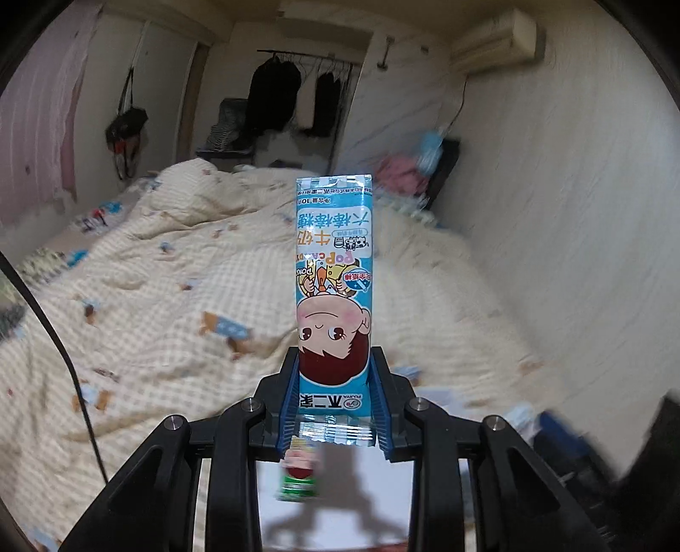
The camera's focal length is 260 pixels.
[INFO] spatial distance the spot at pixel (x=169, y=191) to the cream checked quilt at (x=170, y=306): 46.2 cm
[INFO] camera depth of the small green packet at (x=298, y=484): 19.1 cm
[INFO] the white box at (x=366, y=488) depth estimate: 20.9 cm
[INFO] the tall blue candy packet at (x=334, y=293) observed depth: 10.6 cm
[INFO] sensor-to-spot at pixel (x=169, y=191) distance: 62.1 cm
